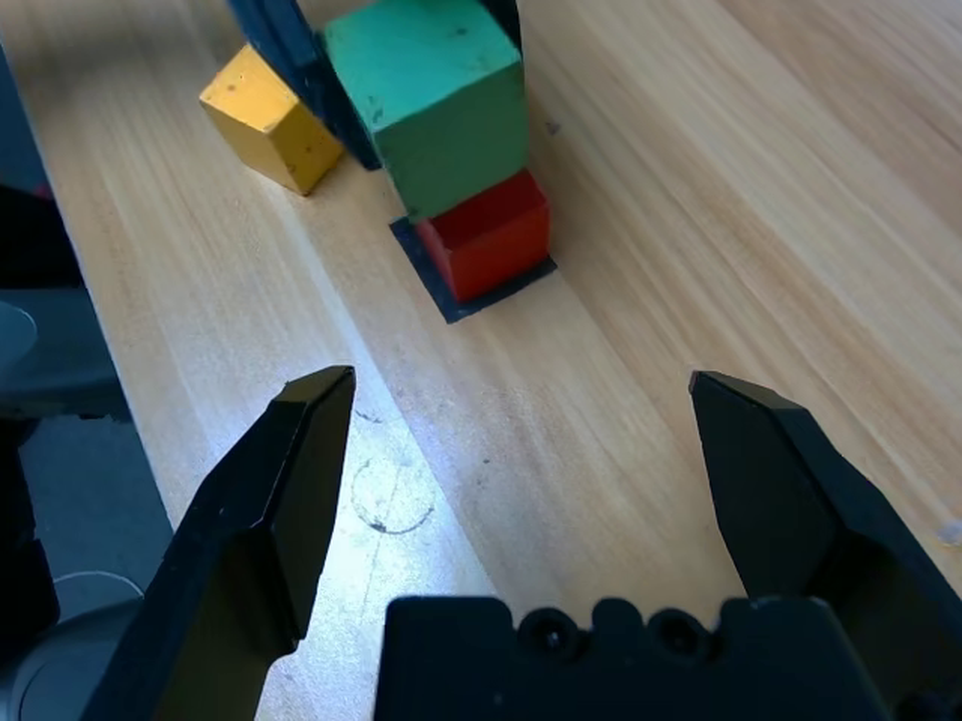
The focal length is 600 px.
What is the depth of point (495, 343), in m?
0.227
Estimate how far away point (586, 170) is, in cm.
25.2
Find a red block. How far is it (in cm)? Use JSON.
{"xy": [486, 241], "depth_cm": 20.5}
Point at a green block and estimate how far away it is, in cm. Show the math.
Location: (429, 68)
Endpoints: (366, 128), (516, 51)
Apparent size = √((516 - 366)² + (128 - 51)²) = 169 px
True size ≈ 4.0 cm
Distance = focal length × true size / apparent size = 600 × 4.0 / 169 = 14.2 cm
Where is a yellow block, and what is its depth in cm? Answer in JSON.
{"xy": [278, 138], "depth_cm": 23.0}
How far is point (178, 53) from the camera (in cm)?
29.5
